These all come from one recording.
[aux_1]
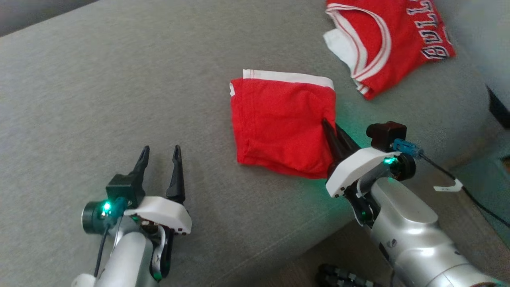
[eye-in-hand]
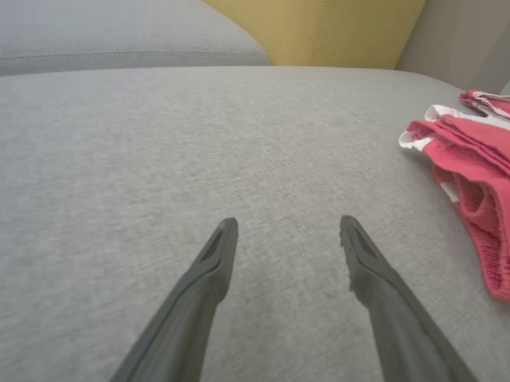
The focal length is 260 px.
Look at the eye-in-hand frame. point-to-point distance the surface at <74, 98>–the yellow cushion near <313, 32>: 17.8 in.
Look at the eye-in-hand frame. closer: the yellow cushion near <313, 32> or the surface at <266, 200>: The surface at <266, 200>.
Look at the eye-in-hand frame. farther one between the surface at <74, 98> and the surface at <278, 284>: The surface at <74, 98>.
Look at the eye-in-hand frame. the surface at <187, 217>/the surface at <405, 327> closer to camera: The surface at <405, 327>.
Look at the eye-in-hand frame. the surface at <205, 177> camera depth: 6.0 in.
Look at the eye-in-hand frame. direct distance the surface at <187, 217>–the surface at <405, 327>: 4.1 in.
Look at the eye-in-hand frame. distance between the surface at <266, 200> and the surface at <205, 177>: 1.5 in.
